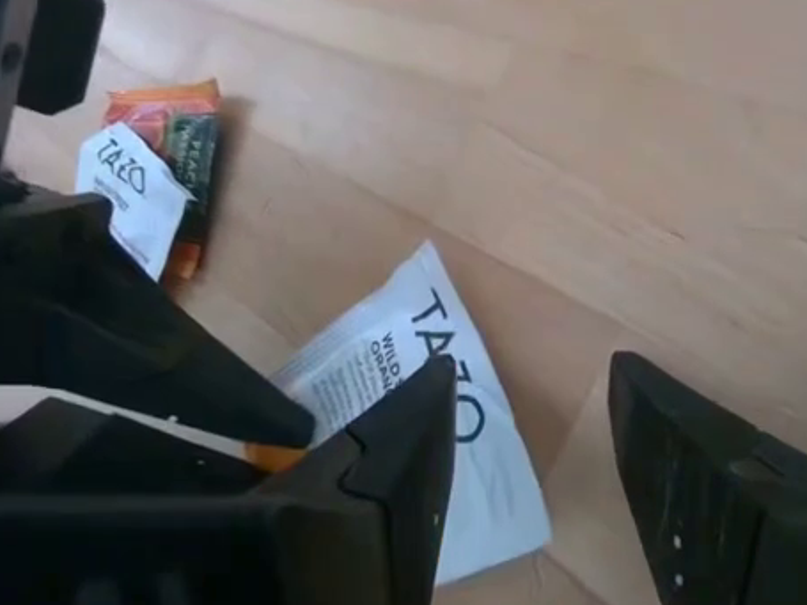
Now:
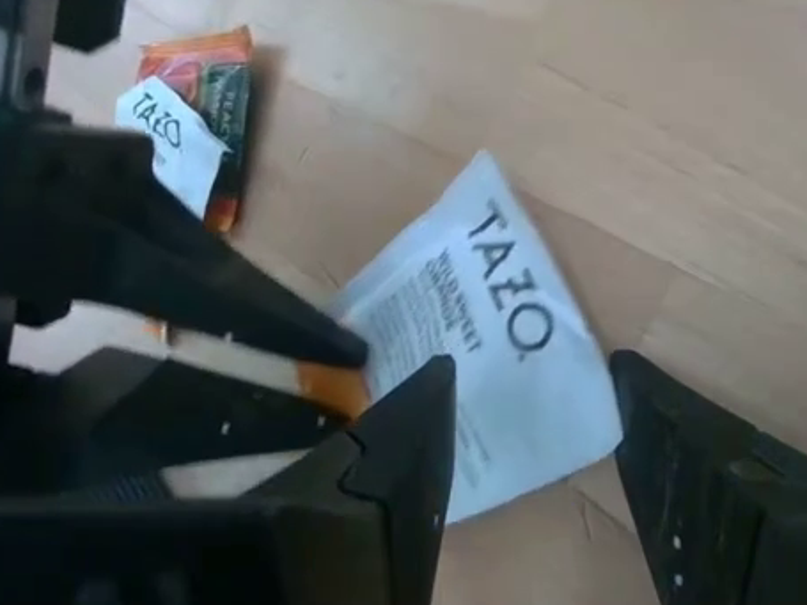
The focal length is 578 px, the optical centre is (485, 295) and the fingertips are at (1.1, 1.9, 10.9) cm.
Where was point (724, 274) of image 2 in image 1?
[664, 333]
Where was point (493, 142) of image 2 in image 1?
[449, 203]
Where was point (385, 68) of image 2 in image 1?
[348, 126]
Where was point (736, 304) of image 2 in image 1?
[675, 362]
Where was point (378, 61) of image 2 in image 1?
[342, 119]
